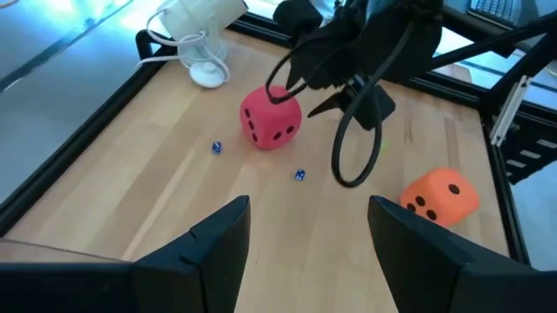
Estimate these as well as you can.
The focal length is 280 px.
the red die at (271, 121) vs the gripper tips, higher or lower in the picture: higher
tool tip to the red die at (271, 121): 36.0 centimeters
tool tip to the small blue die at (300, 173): 38.2 centimeters
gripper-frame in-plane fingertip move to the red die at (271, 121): left by 2.6 centimeters and down by 4.2 centimeters
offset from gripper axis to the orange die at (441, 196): right by 23.1 centimeters and down by 14.1 centimeters
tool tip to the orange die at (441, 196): 39.0 centimeters
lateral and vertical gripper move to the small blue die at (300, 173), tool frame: right by 2.3 centimeters and down by 13.4 centimeters
